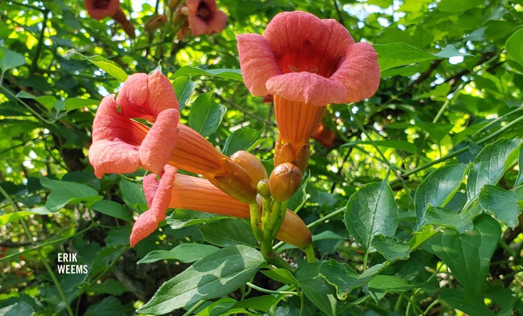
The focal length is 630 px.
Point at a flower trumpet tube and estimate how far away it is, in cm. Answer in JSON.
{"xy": [203, 202], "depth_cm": 26.4}
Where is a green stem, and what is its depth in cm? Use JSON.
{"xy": [271, 291], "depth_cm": 26.9}
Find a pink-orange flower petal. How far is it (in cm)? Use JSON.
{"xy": [155, 205], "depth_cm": 23.9}
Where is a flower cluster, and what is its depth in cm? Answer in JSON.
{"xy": [240, 177], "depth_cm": 25.4}
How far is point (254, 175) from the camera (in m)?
0.261
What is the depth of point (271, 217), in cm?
25.2
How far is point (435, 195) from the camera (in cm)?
25.9
